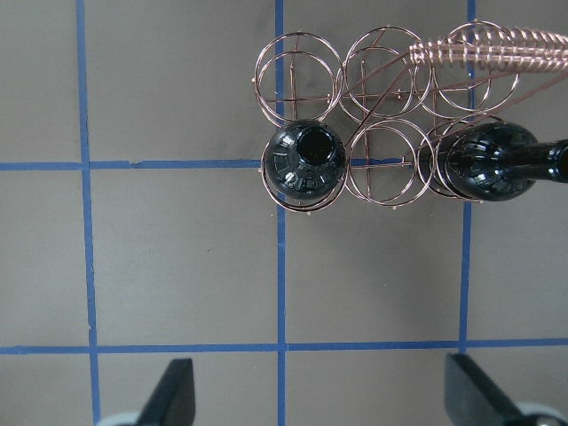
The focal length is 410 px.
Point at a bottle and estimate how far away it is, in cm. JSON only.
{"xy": [304, 155], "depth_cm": 26.3}
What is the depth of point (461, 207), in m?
0.53
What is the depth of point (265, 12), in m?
0.50
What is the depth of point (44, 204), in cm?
51.7
